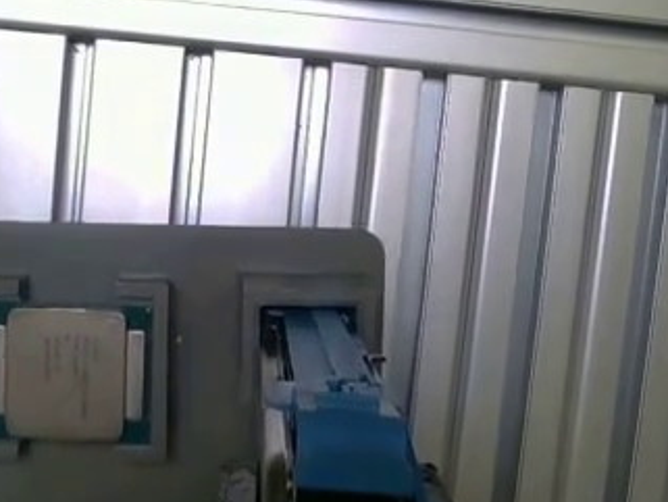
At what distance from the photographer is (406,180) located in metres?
0.280

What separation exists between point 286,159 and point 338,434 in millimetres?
148

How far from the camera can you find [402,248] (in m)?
0.281

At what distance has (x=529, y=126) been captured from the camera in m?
0.283

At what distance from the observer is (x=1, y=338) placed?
0.247 meters

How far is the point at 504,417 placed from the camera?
29.2cm

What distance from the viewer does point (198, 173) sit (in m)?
0.271

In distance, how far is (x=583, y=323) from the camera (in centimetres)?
29.2

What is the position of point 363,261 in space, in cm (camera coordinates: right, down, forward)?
(0.9, 0.3, 27.3)

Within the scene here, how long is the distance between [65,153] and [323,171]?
0.086 meters

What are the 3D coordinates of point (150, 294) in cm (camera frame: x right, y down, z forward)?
(-5.8, 1.4, 25.6)

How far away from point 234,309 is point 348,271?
1.55 inches

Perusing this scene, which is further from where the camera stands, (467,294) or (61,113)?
(467,294)

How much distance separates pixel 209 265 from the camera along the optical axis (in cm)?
26.4

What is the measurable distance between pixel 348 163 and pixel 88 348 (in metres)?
0.104

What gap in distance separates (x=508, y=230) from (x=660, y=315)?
6.2 centimetres

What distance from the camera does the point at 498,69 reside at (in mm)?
279

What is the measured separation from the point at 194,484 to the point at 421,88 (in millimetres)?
152

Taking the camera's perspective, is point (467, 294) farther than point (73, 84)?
Yes

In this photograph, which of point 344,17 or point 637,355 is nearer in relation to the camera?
point 344,17

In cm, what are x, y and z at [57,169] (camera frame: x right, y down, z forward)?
(-9.2, -2.7, 26.5)
